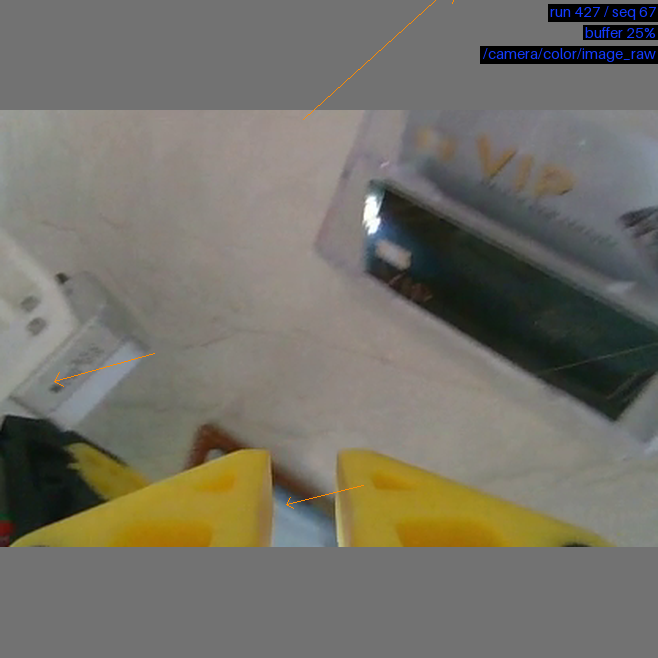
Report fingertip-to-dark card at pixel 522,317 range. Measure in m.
0.097 metres.
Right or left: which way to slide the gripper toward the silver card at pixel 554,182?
Right.
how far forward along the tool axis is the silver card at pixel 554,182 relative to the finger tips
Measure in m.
0.077 metres.
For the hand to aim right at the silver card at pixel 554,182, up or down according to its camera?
Up.
